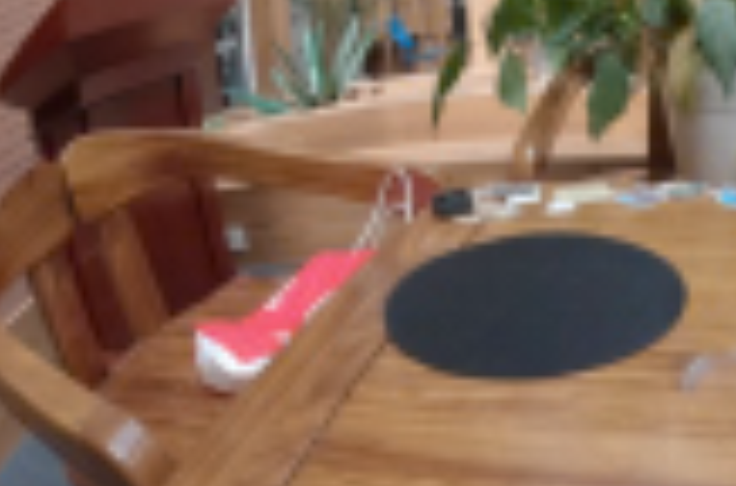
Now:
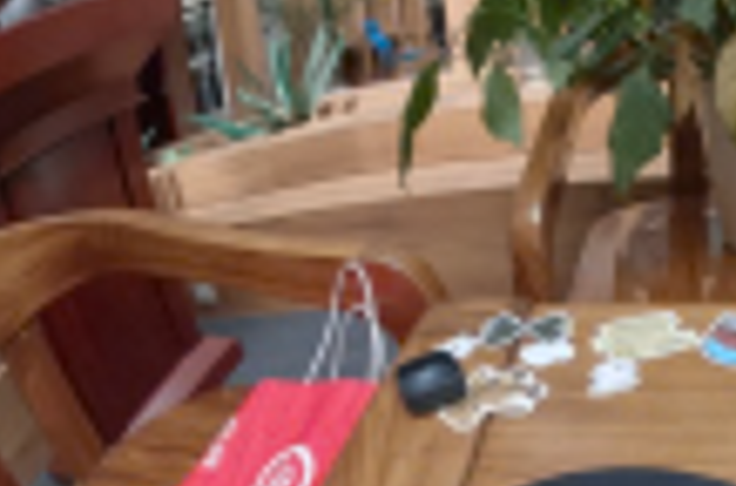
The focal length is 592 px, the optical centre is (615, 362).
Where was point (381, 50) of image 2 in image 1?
[402, 47]
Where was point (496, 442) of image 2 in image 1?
[486, 229]
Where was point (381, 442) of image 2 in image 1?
[418, 231]
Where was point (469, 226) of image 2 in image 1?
hidden
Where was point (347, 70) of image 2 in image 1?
[370, 64]
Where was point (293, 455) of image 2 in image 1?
hidden
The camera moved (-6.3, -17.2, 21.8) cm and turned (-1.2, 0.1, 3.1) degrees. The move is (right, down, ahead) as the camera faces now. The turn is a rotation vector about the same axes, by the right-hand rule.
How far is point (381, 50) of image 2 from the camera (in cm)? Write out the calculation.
Match in image 1: (402, 47)
Lens distortion: too large to triangulate
Depth ≈ 501.9 cm
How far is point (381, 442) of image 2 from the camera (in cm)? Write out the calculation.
Match in image 1: (418, 231)
Lens distortion: too large to triangulate
Depth ≈ 31.6 cm
